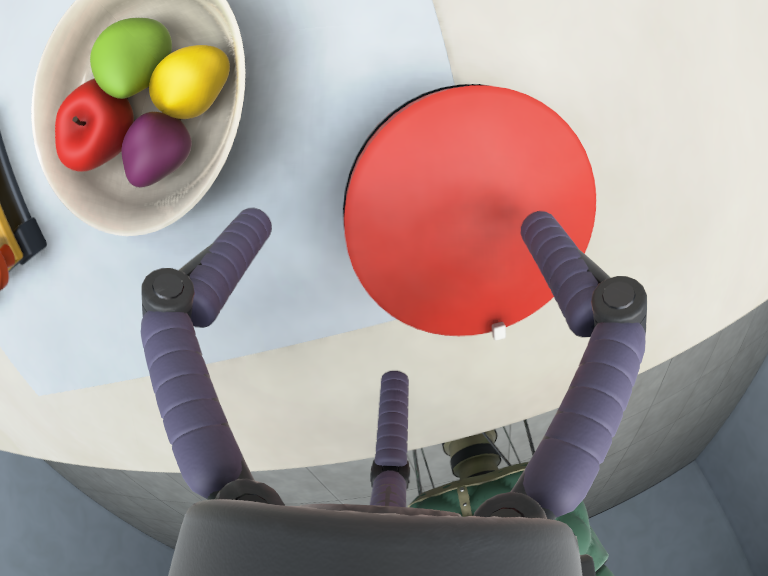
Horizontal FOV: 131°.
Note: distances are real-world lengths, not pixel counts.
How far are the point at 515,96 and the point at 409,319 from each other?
100 mm

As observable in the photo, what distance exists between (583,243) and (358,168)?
103 mm

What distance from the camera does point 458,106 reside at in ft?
0.332

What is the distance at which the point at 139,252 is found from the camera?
0.647 feet

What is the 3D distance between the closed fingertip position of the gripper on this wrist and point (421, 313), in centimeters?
2.2

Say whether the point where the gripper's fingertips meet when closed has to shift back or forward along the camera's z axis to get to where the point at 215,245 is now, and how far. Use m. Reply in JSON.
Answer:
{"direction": "back", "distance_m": 0.041}

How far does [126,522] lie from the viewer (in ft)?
9.182

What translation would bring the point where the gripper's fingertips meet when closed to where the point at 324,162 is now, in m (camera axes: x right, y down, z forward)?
(-0.038, -0.071, 0.051)

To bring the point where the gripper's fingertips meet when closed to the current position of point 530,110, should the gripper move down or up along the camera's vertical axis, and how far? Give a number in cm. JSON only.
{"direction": "up", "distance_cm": 6.4}

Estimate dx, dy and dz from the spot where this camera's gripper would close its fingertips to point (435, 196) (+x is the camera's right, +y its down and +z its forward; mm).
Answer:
(14, -33, -12)

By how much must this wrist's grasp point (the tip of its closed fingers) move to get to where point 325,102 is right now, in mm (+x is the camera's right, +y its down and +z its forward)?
(-36, -101, 33)

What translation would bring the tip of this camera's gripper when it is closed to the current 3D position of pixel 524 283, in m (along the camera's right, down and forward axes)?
(0.058, -0.001, 0.011)

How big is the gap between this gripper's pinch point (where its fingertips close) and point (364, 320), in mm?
114

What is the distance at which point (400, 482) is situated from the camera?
11.9 cm

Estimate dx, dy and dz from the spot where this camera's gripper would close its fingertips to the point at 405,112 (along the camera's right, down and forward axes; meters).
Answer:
(0.003, -0.059, -0.027)

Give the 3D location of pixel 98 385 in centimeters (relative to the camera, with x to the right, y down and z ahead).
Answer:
(-31.8, 10.9, 26.8)

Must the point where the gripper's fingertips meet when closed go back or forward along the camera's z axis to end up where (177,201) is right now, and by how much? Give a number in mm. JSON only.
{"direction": "forward", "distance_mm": 25}

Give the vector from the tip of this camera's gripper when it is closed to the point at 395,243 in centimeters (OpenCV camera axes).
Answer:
(0.0, -1.6, -0.3)

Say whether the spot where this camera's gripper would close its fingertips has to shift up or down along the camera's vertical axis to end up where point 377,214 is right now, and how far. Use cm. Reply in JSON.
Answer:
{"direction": "up", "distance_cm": 2.6}

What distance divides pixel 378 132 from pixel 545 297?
104 millimetres
